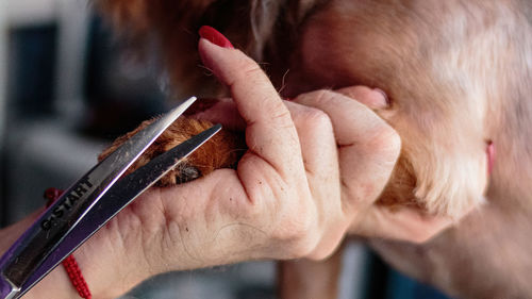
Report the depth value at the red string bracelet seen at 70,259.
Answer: 17in
